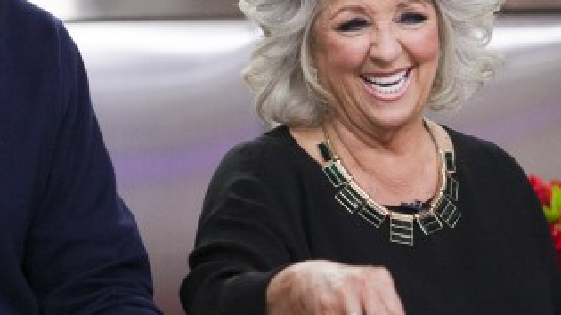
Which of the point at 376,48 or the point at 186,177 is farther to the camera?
the point at 186,177

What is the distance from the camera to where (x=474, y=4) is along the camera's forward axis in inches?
84.3

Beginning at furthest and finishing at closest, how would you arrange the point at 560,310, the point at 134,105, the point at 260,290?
the point at 134,105 → the point at 560,310 → the point at 260,290

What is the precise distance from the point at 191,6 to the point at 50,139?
2.14 m

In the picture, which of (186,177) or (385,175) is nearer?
(385,175)

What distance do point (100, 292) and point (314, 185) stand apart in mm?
286

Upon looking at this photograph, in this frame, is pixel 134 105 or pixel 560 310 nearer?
pixel 560 310

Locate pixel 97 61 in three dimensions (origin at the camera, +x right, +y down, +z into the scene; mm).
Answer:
(-406, -214, 3937)

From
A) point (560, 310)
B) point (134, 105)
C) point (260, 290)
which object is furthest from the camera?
point (134, 105)

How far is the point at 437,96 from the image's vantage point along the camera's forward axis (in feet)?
7.20

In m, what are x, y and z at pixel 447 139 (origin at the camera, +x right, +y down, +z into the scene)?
(0.21, -0.02, 2.17)

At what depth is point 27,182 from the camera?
1.87 metres

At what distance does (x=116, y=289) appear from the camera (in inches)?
74.7

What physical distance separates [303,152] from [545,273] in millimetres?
333

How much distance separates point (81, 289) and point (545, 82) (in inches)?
102

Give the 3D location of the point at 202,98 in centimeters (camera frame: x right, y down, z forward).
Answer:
(-18, -13, 400)

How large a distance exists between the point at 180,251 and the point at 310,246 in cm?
201

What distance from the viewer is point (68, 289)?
6.19 ft

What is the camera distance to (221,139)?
13.1 ft

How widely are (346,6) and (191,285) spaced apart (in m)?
0.37

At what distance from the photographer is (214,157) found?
4004 millimetres

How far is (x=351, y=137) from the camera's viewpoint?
6.85 feet

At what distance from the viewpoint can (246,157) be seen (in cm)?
203
